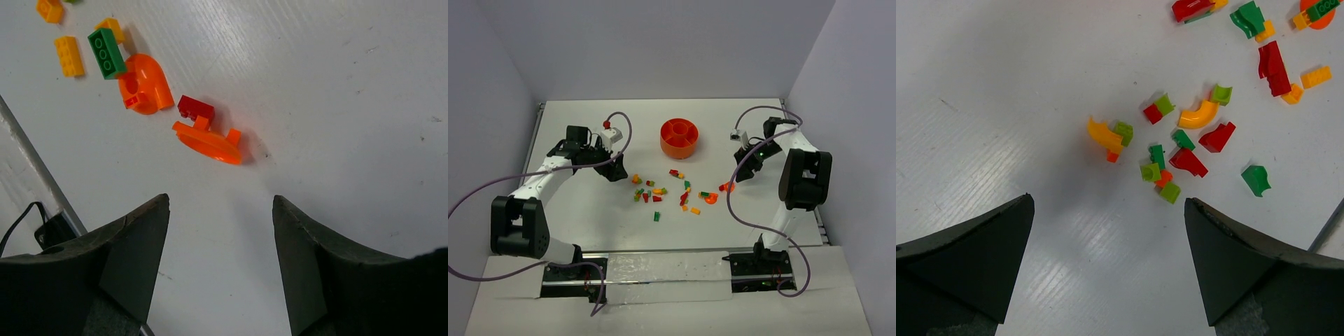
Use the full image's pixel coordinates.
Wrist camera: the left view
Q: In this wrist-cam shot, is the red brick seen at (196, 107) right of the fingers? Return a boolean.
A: false
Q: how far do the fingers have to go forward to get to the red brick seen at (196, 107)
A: 7.1 centimeters ahead.
